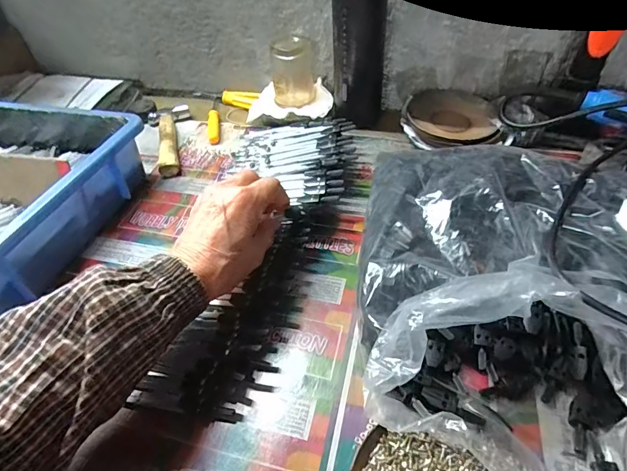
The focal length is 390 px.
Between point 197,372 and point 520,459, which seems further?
point 197,372

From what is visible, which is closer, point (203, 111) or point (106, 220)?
point (106, 220)

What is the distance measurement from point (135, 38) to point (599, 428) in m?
0.717

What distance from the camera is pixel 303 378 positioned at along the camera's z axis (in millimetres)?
299

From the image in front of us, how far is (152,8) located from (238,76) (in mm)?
145

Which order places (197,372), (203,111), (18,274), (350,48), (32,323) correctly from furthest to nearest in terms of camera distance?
(203,111) > (350,48) > (18,274) > (197,372) > (32,323)

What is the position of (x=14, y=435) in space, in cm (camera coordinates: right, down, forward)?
(-14.7, 9.8, 19.0)

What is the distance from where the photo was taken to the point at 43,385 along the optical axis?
0.667ft

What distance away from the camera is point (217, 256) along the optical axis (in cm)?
27.3

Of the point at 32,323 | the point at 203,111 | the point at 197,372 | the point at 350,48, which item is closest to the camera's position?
the point at 32,323

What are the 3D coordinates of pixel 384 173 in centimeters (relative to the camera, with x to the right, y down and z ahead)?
(7.3, -6.5, 40.4)

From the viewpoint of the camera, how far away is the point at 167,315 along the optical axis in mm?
244

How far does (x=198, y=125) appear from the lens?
1.885 feet

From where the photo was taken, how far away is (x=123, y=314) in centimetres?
22.4

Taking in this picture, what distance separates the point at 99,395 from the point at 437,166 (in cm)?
33.0

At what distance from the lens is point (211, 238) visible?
0.906 feet

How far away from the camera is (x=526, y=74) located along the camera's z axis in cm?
49.3

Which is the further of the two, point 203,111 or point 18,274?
point 203,111

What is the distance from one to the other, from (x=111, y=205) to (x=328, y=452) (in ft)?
1.115

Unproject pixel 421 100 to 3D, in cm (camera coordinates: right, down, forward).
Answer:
(16.2, -20.1, 58.1)

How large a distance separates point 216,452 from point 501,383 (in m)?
0.208

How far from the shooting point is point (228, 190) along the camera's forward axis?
0.949ft

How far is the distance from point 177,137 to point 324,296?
0.336m
